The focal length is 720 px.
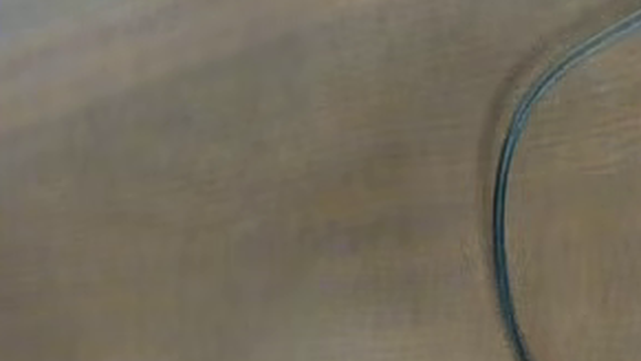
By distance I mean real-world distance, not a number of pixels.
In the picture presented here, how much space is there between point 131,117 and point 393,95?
0.17 m

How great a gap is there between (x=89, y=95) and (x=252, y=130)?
0.432 ft

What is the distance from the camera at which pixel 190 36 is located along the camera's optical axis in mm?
425

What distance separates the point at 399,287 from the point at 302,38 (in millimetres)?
142

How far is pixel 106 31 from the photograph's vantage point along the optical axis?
46.7 cm

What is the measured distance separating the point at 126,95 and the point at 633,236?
0.992 ft

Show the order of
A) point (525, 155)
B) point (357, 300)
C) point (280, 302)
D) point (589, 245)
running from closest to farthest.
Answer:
point (589, 245) < point (525, 155) < point (357, 300) < point (280, 302)

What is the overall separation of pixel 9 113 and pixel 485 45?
329 mm

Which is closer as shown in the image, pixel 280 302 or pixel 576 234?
pixel 576 234

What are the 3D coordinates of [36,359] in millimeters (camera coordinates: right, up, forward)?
(-159, -103, 438)

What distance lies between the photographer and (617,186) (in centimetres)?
26.8

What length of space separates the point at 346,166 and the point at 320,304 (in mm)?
66

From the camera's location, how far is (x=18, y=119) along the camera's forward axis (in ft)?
1.63

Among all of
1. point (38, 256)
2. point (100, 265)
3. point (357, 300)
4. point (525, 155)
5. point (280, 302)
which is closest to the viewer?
point (525, 155)

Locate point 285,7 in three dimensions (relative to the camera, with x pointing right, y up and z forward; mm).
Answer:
(-16, 90, 389)

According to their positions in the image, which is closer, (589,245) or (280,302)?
(589,245)

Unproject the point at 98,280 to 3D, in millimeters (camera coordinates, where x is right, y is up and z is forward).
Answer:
(-121, -57, 424)

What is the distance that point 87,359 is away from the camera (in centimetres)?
41.5

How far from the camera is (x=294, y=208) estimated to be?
0.36 meters

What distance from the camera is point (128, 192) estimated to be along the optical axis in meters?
0.42

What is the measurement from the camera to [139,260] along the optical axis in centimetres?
40.9

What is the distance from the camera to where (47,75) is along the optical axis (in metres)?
0.49

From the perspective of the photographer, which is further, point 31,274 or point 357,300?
point 31,274
